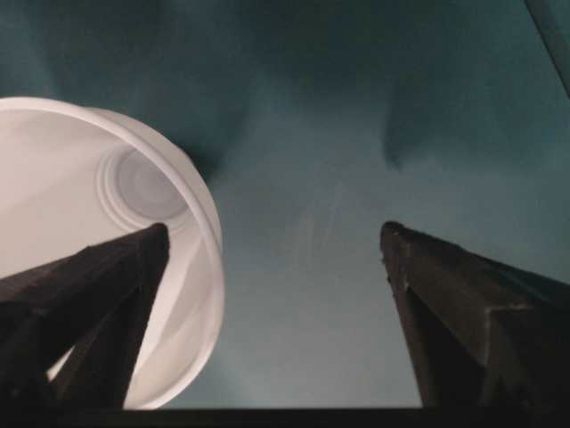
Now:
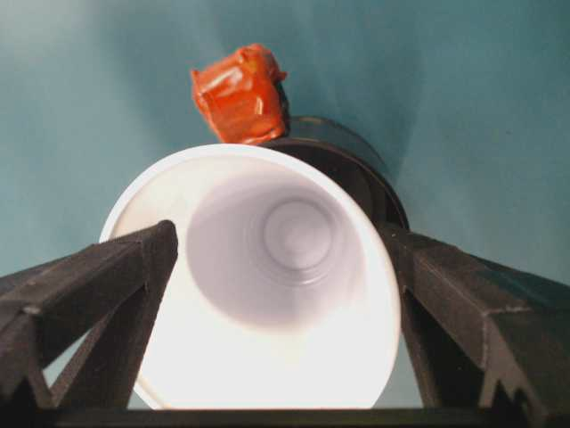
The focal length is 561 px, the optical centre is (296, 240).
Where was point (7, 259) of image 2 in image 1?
out of view
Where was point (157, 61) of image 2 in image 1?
out of view
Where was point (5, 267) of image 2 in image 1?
out of view
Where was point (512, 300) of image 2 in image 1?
on the gripper
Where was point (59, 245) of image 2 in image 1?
out of view
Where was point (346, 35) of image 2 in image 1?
out of view
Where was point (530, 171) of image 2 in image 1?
out of view
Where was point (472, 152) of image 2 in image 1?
out of view
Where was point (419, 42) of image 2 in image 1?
out of view
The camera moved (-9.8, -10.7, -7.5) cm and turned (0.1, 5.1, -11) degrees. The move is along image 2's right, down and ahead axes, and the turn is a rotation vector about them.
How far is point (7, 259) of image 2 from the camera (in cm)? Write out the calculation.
In image 1: out of view, so can't triangulate
Depth ≈ 25.5 cm
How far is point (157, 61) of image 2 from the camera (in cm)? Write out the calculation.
In image 1: out of view, so can't triangulate
Depth ≈ 22.1 cm
